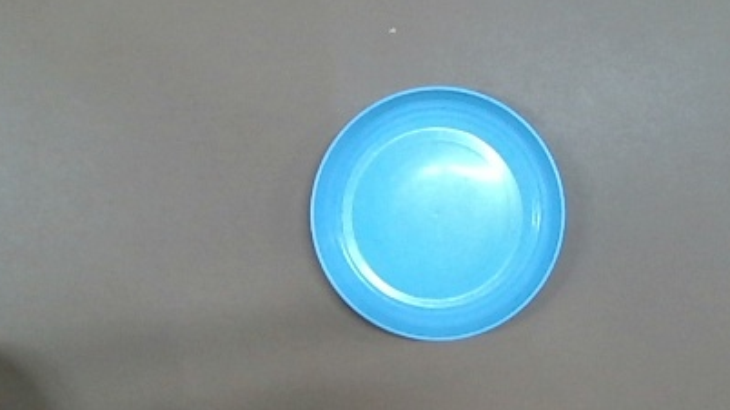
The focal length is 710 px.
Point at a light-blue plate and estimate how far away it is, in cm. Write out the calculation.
Pixel: (436, 207)
Opposite edges: (437, 87), (437, 340)
Apparent size = 340 - 87 = 253 px
True size ~ 19.7 cm
Depth = focal length * true size / apparent size = 710 * 19.7 / 253 = 55.3 cm
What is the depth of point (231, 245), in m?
0.577
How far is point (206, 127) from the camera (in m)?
0.572
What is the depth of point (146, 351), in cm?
58.7
